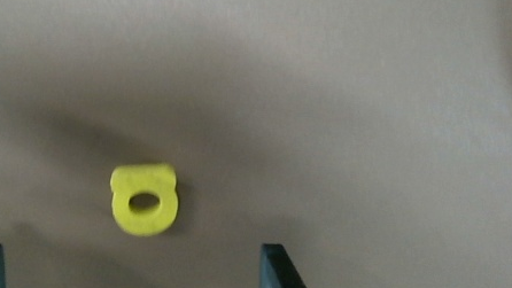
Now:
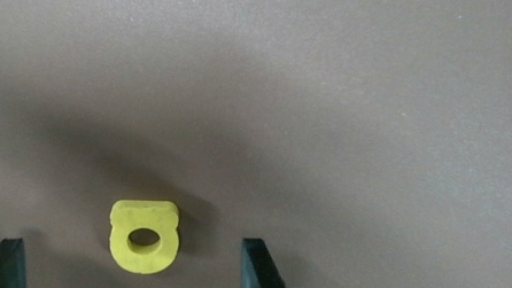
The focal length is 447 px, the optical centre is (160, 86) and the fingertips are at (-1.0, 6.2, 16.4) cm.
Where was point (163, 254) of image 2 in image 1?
[164, 214]
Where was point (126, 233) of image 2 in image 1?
[127, 198]
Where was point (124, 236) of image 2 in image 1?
[125, 201]
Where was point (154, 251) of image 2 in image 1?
[155, 213]
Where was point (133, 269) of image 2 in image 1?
[136, 231]
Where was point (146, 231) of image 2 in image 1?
[146, 194]
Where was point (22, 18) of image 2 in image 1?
[7, 0]
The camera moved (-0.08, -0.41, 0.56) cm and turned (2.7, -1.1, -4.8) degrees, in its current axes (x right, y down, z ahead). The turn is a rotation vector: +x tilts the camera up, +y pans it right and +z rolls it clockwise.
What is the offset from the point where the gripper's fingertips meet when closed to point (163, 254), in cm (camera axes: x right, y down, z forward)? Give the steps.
Match in image 1: (164, 214)
Lens distortion: small
Without the rotation = (164, 214) rotated by (-2.7, 1.1, 4.8) degrees = (161, 237)
Shift in y = 237 - 254 = -17 px
Pixels from centre = 237 - 86 = 151 px
Depth = (focal length * move down - pixels from centre * move ahead) / shift = (447 * (-0.41) - 151 * 0.56) / (-17) = (-183.27 - 84.56) / (-17) = -267.83 / (-17) = 15.8 cm
Right of the camera = (x - centre x) * depth / focal length = (163 - 160) * 15.8 / 447 = 0.1 cm
Down from the camera = (y - centre y) * depth / focal length = (254 - 86) * 15.8 / 447 = 5.9 cm
From the fingertips = (right, down, depth) - fingertips = (0.1, 5.9, 15.8) - (-1.0, 6.2, 16.4) = (1.1, -0.3, -0.6) cm
Would the fingertips close on that exact spot? yes
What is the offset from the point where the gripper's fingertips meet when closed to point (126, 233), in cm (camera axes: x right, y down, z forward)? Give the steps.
Match in image 1: (127, 198)
Lens distortion: small, but the parallax is too slight for a reliable depth
Estimated depth: about 15.8 cm
Right of the camera = (x - centre x) * depth / focal length = (126 - 160) * 15.8 / 447 = -1.2 cm
Down from the camera = (y - centre y) * depth / focal length = (233 - 86) * 15.8 / 447 = 5.2 cm
From the fingertips = (right, down, depth) - fingertips = (-1.2, 5.2, 15.8) - (-1.0, 6.2, 16.4) = (-0.2, -1.0, -0.6) cm
Would the fingertips close on that exact spot? maybe
